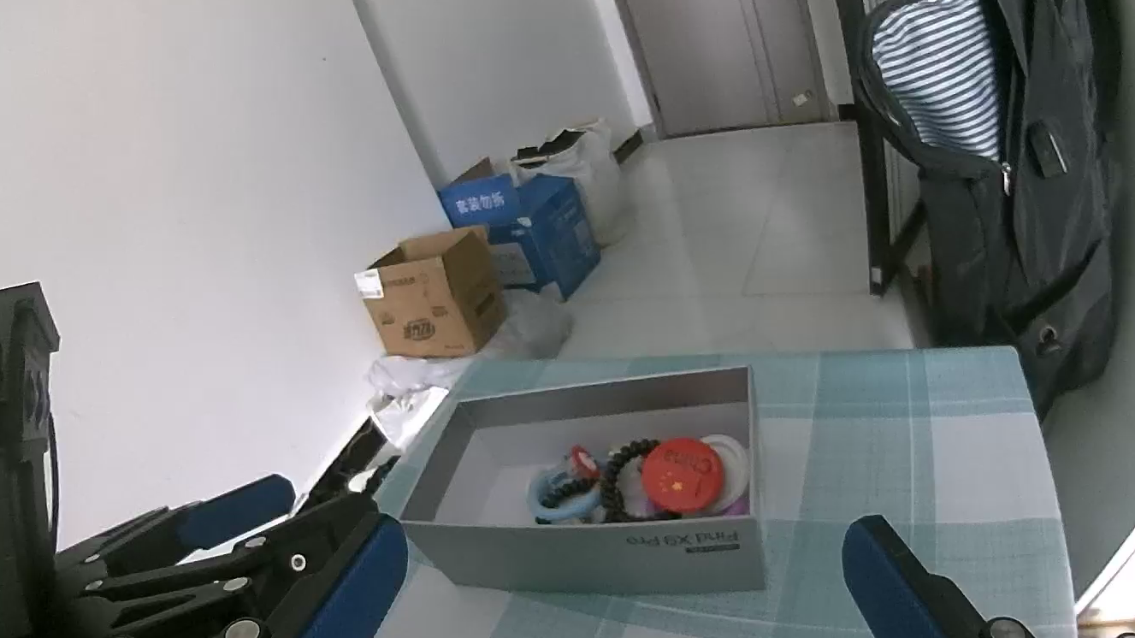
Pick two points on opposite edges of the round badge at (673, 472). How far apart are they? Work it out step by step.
Actual size ≈ 4.2 cm
Edges: (644, 464), (722, 486)
Apparent size = √((722 - 644)² + (486 - 464)²) = 81 px
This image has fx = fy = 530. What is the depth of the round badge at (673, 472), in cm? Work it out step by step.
Distance from the camera = focal length · actual size / apparent size = 530 · 4.2 / 81 = 27.5 cm
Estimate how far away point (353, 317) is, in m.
1.082
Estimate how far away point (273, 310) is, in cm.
90.6
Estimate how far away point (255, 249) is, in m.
0.859
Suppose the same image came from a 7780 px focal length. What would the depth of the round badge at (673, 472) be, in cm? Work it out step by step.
Distance from the camera = focal length · actual size / apparent size = 7780 · 4.2 / 81 = 403.4 cm
